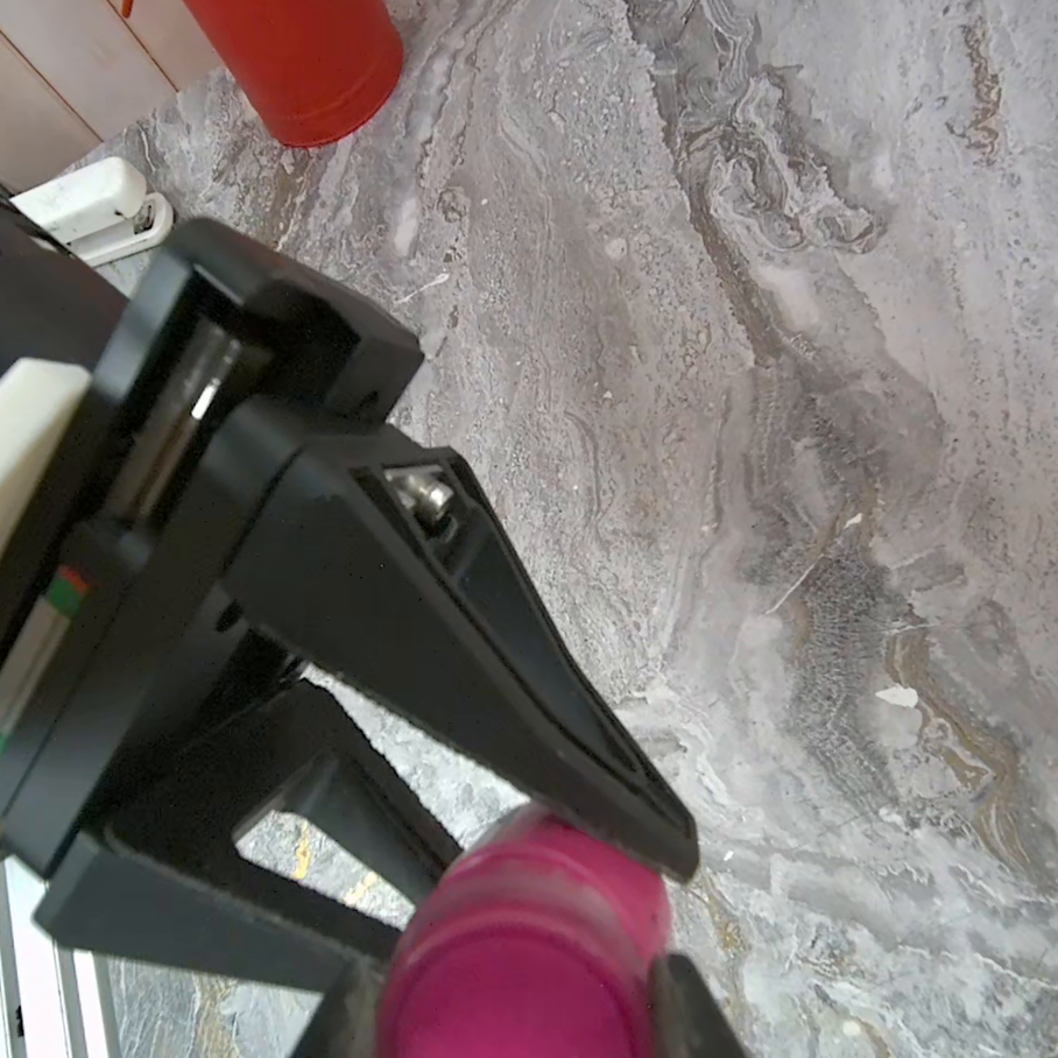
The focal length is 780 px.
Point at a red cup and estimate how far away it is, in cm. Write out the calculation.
Position in the image: (514, 1009)
Endpoints: (386, 989), (649, 1018)
Apparent size = √((649 − 386)² + (1018 − 989)²) = 265 px
Actual size ≈ 2.9 cm
Distance from the camera = focal length × actual size / apparent size = 780 × 2.9 / 265 = 8.5 cm
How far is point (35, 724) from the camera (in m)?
0.097
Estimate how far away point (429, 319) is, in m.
0.382
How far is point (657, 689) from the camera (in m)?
0.298
